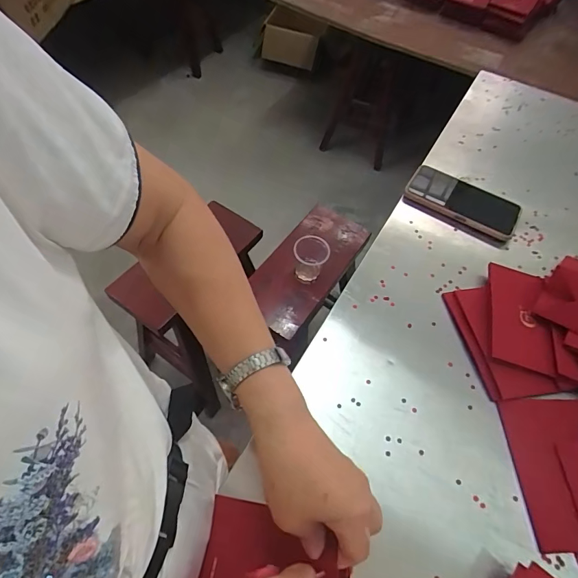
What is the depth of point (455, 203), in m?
0.572
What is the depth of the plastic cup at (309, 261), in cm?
80.1
